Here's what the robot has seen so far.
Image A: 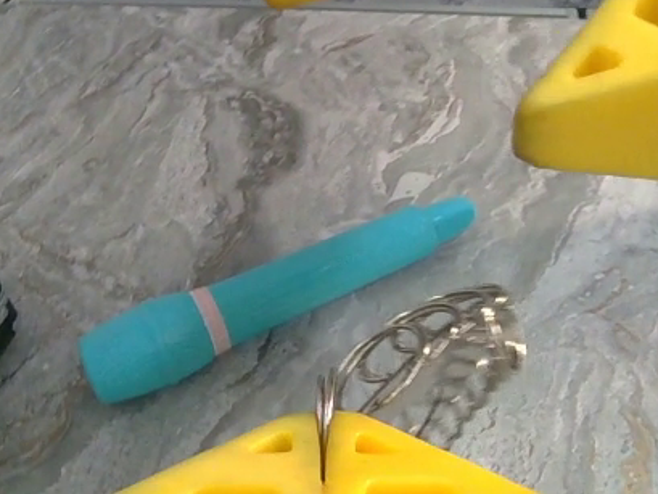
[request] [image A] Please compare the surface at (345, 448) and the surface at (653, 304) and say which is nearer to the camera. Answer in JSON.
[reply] {"result": "surface at (345, 448)"}
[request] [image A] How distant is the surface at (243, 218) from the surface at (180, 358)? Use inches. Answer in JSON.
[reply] {"result_in": 5.0}
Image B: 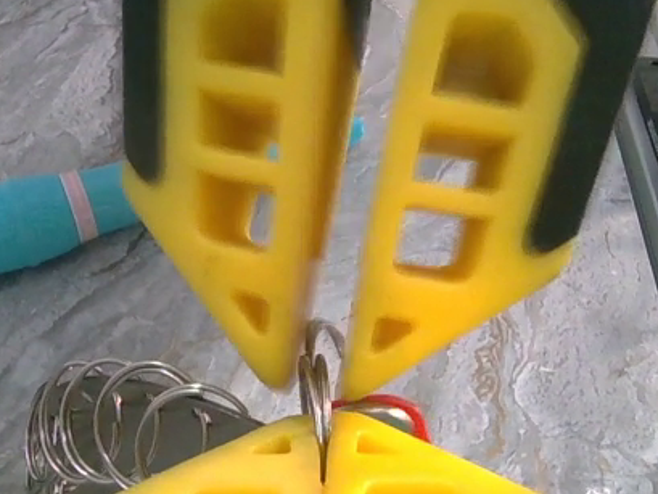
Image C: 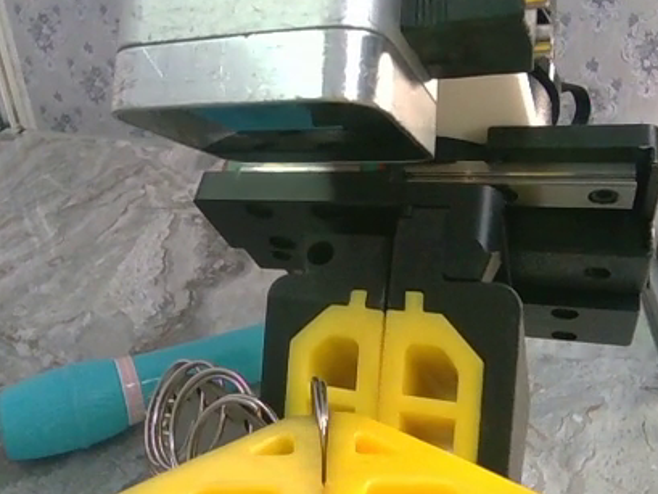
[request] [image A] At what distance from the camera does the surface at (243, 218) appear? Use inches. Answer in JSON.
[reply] {"result_in": 16.4}
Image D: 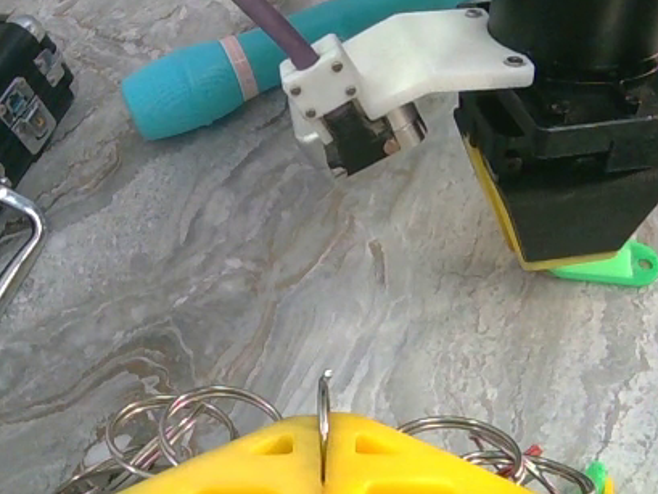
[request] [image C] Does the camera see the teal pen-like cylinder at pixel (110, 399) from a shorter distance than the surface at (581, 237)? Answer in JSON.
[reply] {"result": false}
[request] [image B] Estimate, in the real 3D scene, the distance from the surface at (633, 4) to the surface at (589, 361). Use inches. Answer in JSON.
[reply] {"result_in": 9.9}
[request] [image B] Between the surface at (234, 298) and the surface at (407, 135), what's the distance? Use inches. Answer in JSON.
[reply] {"result_in": 1.3}
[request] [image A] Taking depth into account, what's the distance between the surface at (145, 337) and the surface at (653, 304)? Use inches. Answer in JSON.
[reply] {"result_in": 10.8}
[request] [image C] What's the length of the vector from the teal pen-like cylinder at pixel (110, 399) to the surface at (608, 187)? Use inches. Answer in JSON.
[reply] {"result_in": 11.0}
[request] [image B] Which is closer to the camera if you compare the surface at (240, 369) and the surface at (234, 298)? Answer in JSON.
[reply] {"result": "surface at (234, 298)"}
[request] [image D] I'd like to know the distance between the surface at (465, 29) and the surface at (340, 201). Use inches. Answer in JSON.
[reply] {"result_in": 5.1}
